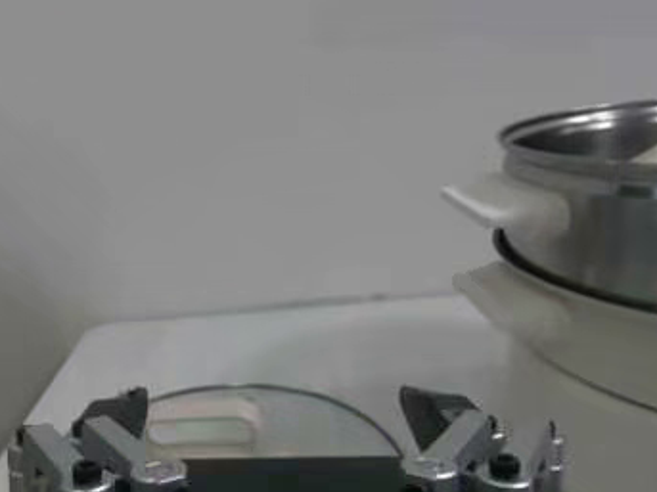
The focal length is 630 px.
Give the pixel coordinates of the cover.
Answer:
(200, 420)

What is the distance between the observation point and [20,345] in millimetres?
739

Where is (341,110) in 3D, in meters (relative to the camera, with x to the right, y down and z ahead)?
(0.012, -0.147, 0.692)

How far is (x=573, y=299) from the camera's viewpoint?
36.0cm

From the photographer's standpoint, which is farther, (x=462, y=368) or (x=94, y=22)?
(x=94, y=22)

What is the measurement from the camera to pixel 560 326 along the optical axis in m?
0.37

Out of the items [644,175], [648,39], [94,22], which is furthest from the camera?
[648,39]

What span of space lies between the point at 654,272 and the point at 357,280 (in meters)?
0.44

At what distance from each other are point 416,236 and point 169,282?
0.29 meters

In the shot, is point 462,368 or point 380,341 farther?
point 380,341

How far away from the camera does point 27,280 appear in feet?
2.35

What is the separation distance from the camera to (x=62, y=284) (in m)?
0.72

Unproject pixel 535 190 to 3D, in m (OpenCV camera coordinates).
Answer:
(0.114, -0.031, 0.369)

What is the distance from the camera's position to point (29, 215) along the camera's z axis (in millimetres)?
696

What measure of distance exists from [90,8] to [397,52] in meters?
0.33

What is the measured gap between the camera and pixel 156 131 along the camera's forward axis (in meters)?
0.68

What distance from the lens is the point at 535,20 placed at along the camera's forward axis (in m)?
0.68

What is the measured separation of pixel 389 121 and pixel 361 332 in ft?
0.75
